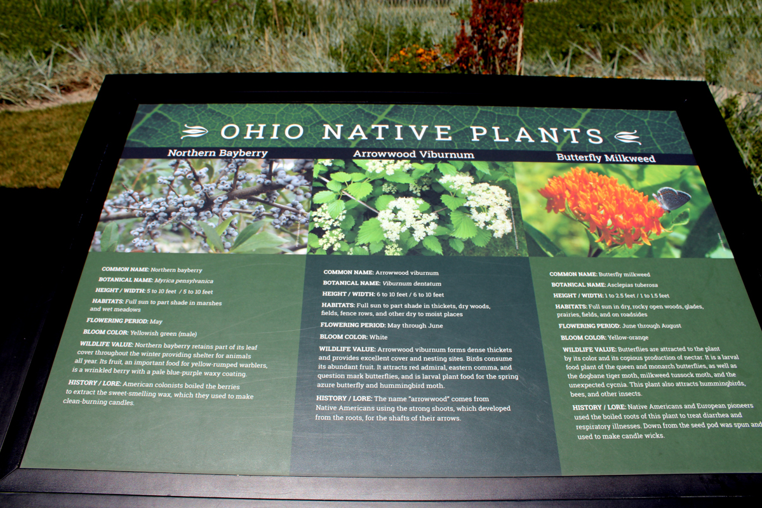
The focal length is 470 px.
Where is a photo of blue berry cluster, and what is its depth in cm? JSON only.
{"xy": [206, 207], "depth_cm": 68.6}
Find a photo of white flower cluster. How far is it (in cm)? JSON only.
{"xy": [414, 209], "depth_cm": 68.0}
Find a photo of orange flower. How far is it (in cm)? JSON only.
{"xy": [618, 210], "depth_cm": 69.9}
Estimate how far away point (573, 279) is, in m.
0.657
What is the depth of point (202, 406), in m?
0.584
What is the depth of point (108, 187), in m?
0.706
